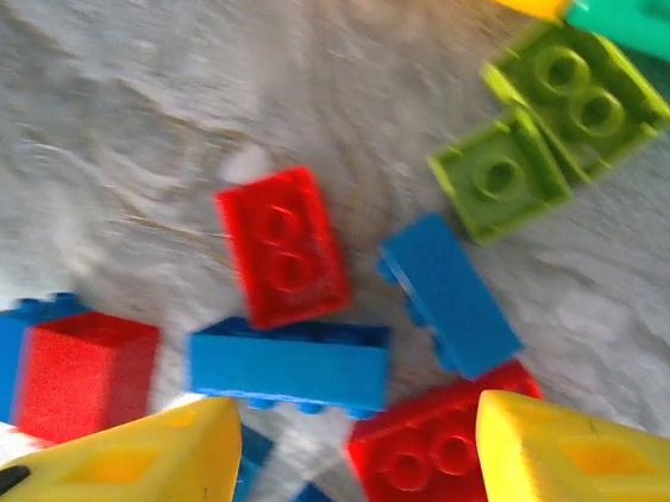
### Is the long blue brick located at 287,365 more in the foreground than pixel 155,66? Yes or no?
yes

### Check which of pixel 126,223 and the red brick located at 437,460 is farther from the camera.
pixel 126,223

### Find the depth of pixel 32,258.
197 millimeters

### I'd like the distance from the camera to pixel 33,225.
196 millimeters

